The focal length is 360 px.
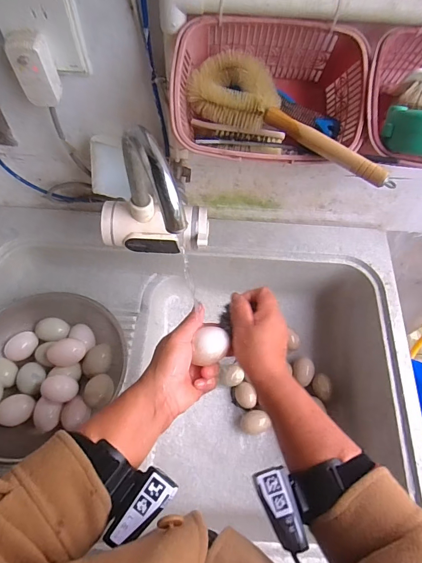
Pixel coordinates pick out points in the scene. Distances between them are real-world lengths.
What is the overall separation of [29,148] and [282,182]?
0.43 meters

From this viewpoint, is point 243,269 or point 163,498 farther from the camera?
point 243,269

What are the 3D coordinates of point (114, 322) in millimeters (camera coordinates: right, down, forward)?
(-168, 71, 619)

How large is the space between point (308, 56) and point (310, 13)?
2.09 inches

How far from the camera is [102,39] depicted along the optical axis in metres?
0.44

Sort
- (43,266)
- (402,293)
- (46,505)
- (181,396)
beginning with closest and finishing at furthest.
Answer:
(46,505), (181,396), (43,266), (402,293)

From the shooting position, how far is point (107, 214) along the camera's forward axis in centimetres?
49.1

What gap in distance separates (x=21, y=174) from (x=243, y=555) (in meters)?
0.64

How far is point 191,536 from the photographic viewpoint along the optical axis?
27.0 cm

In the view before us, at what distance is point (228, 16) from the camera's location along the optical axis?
38.5 centimetres

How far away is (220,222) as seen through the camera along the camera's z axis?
0.73 m

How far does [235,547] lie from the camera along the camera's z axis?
308 millimetres

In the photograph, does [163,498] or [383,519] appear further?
[163,498]

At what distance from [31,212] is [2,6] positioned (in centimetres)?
36.4

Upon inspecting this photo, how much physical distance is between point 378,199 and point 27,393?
27.56 inches

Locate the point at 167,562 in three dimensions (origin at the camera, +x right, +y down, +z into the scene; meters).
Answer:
(-0.028, 0.185, 0.235)

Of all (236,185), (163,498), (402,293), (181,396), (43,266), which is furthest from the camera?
(402,293)

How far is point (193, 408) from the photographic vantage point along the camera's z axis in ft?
2.46

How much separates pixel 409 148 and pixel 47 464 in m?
0.47

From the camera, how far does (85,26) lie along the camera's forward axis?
42.7cm

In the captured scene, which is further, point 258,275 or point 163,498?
point 258,275

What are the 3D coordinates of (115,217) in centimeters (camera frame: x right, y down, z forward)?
(-13.2, -8.8, 49.3)

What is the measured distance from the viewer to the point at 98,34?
435mm
